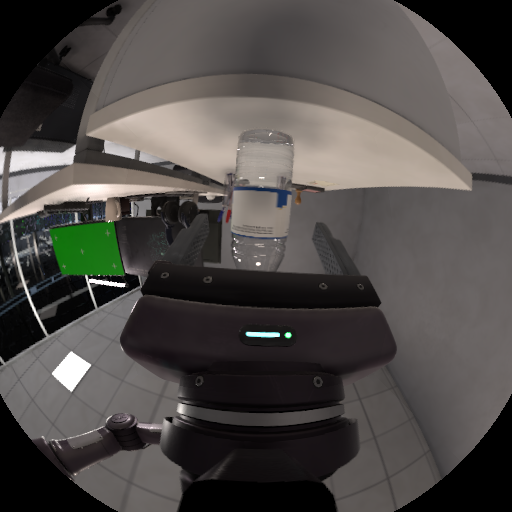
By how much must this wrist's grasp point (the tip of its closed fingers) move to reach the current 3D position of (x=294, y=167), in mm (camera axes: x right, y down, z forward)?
(72, -150, 154)

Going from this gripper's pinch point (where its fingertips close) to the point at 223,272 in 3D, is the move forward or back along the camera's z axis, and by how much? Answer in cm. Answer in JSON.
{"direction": "back", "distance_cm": 8.5}

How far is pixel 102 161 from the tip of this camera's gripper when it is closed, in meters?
0.27

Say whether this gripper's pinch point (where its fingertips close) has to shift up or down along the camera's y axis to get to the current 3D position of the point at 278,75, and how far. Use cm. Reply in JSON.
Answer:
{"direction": "up", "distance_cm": 10.7}

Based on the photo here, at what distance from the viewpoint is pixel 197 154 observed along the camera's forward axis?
244mm

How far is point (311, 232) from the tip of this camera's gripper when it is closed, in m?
3.22

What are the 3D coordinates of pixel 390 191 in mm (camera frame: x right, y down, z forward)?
(2188, -1049, 2126)

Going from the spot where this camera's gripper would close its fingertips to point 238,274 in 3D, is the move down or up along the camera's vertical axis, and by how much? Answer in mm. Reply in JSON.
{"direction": "down", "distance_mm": 36}

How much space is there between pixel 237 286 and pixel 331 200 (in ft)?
11.18

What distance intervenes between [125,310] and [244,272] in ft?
12.51

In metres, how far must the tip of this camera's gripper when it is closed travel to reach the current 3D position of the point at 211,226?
0.81

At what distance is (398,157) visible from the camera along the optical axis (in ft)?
0.42

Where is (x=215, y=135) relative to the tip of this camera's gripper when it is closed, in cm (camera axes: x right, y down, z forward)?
(-5.2, -10.9, 0.1)

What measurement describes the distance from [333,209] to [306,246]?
0.90 m

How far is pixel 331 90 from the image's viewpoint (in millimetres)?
79

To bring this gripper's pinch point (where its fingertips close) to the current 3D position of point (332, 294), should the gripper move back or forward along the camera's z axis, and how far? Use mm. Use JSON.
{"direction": "back", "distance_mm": 92}

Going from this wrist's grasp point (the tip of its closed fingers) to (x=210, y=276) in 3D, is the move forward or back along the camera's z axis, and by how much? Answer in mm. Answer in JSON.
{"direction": "back", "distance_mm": 87}

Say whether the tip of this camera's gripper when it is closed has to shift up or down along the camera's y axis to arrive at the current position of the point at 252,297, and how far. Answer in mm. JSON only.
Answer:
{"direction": "down", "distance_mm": 44}

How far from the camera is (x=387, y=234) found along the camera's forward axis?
2.28 metres

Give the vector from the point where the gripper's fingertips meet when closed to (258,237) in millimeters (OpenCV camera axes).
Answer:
(-3, 10, 7)
